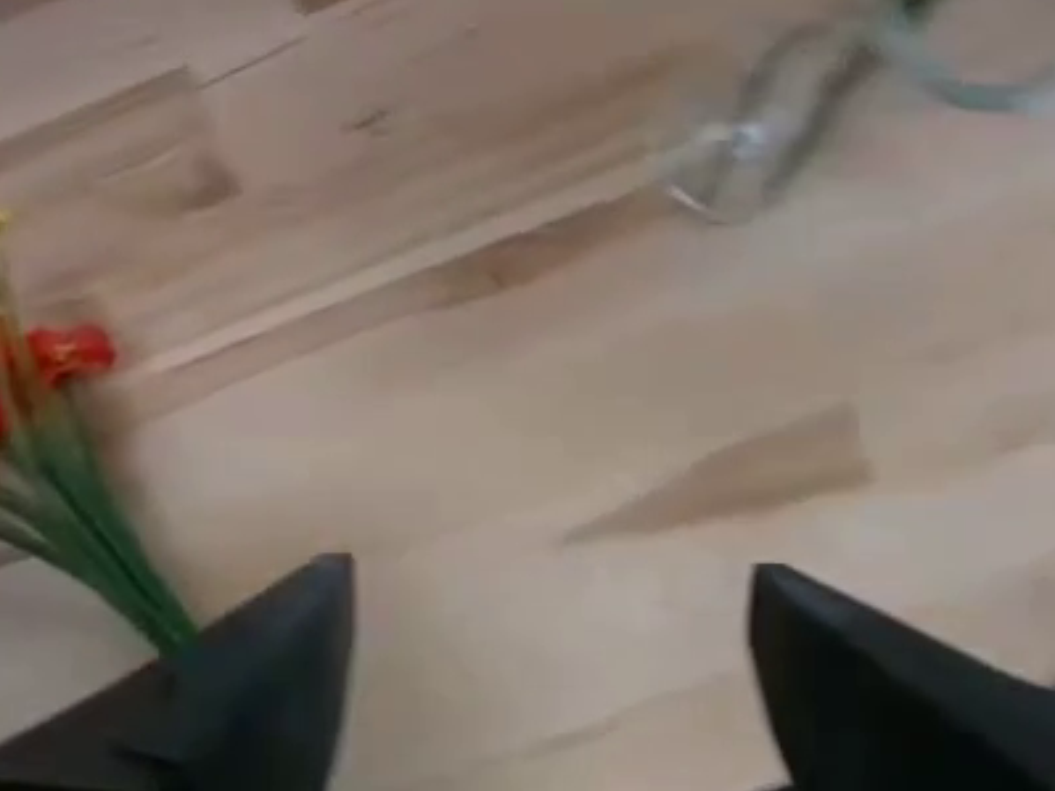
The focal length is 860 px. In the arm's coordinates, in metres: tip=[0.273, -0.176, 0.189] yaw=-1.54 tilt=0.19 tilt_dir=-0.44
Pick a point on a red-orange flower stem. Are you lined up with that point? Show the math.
Red-orange flower stem: at (107, 533)
Spot straight below the gripper: (468, 409)
Offset right in the image ≈ -0.124 m
Offset up in the image ≈ -0.040 m
Image right, in the arm's axes = (cos(yaw), sin(yaw)) = (cos(-1.54), sin(-1.54)) = (0.031, -1.000)
Image up, in the arm's axes = (-sin(yaw), cos(yaw)) = (1.000, 0.031)
Move = offset right · image right + offset up · image up = -0.124 · (0.031, -1.000) + (-0.040) · (1.000, 0.031) = (-0.044, 0.123) m
Target = tip + move = (0.273, -0.176) + (-0.044, 0.123) = (0.229, -0.053) m
Length of the move = √((-0.044)² + 0.123²) = 0.131 m
Lined up (within 0.02 m)? 0.131 ≥ 0.02, so no
